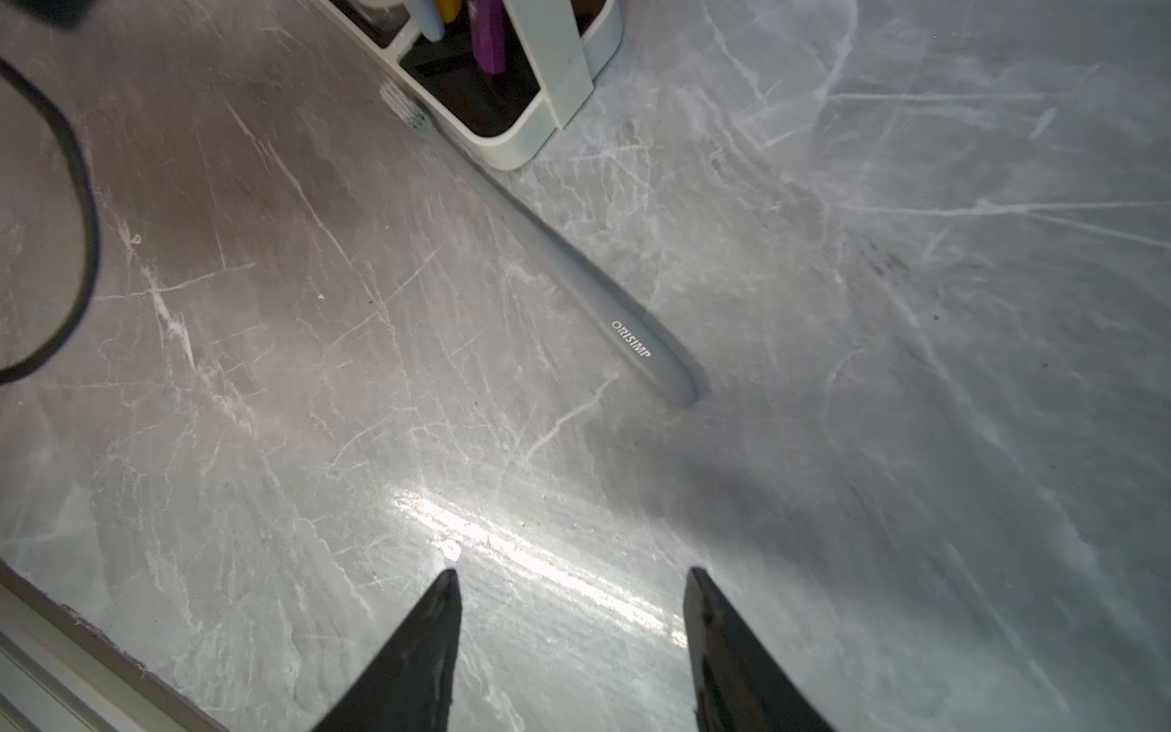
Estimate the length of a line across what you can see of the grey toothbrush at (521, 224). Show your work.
Physical size ~ 18.5 cm
Edge pixels: (384, 83), (694, 401)
Apparent size = sqrt((694 - 384)**2 + (401 - 83)**2) = 444 px
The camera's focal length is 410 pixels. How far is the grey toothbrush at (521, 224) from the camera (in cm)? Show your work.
Distance = focal length * physical size / apparent size = 410 * 18.5 / 444 = 17.1 cm
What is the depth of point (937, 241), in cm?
14.1
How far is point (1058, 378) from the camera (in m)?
0.13
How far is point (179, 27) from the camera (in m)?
0.24
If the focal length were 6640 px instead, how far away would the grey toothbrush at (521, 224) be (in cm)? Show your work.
Distance = focal length * physical size / apparent size = 6640 * 18.5 / 444 = 276.7 cm
